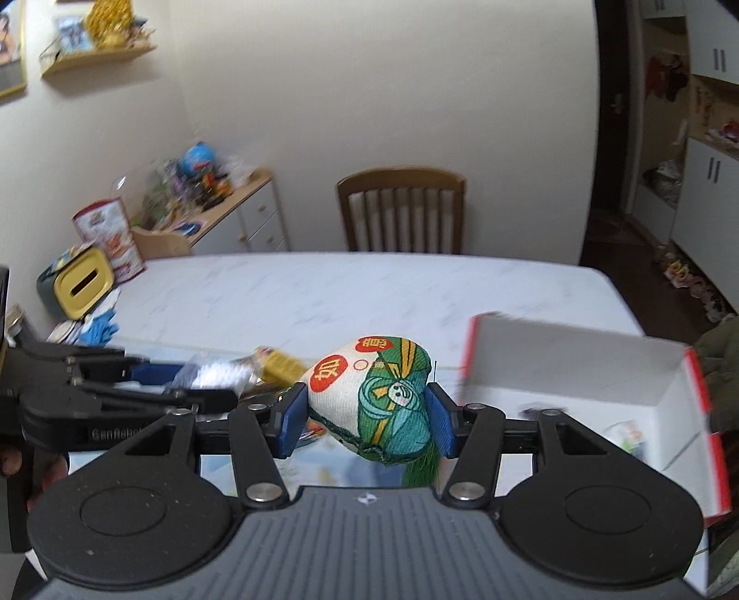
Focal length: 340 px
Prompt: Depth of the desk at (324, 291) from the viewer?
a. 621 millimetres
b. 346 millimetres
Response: a

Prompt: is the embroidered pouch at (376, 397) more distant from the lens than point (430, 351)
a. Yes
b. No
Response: b

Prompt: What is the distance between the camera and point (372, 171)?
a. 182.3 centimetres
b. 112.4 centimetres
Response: b

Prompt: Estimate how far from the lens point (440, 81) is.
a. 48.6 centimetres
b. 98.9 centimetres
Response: b

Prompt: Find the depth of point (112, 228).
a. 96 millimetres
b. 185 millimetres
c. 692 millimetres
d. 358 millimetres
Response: c

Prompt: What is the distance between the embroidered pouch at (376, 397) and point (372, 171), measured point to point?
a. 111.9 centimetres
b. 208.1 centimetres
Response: a

